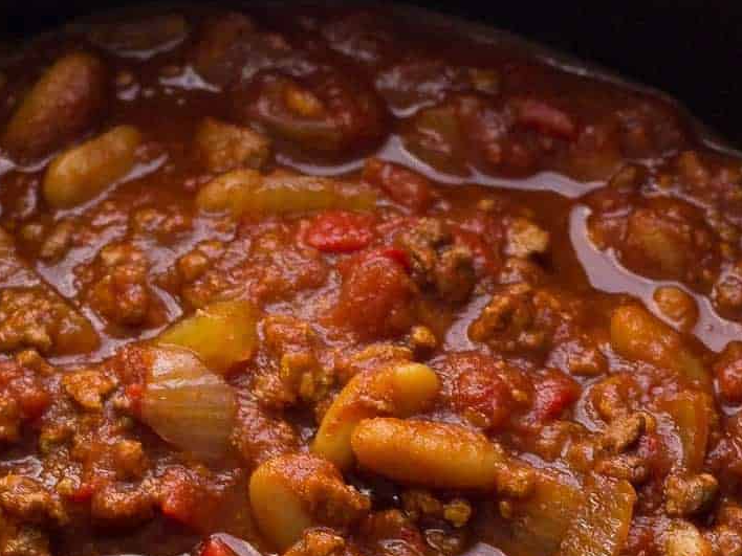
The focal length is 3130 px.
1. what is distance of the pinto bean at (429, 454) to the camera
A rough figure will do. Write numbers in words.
sixteen inches
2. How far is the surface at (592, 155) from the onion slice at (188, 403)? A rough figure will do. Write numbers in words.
three inches
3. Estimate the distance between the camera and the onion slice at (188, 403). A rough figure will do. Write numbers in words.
sixteen inches
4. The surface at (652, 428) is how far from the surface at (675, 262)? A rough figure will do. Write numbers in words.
one inch
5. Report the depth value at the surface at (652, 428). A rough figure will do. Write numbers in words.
sixteen inches
